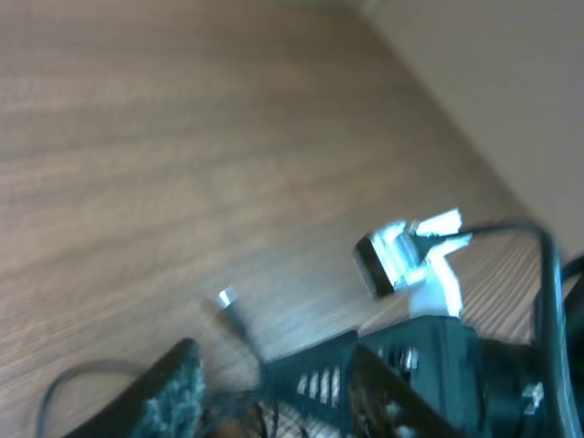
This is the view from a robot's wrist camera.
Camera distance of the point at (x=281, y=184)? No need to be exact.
45 cm
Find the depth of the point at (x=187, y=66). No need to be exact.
48 cm
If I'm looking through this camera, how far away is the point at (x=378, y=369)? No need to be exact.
8 cm
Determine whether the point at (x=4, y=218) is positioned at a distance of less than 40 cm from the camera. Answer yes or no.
yes
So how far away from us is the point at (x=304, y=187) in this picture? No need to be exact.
47 cm
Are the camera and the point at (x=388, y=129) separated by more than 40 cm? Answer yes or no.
yes
